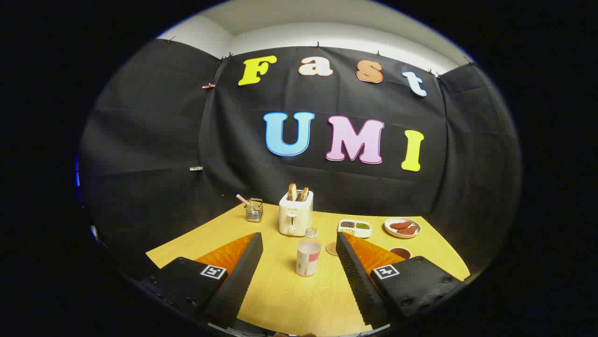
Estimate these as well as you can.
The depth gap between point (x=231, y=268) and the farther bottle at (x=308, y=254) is 27 cm.
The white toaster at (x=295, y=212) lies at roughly 59 cm from the camera.
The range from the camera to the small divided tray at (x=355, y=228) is 69 cm.
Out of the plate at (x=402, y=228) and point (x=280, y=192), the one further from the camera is point (x=280, y=192).
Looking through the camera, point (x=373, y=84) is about 81 cm away.
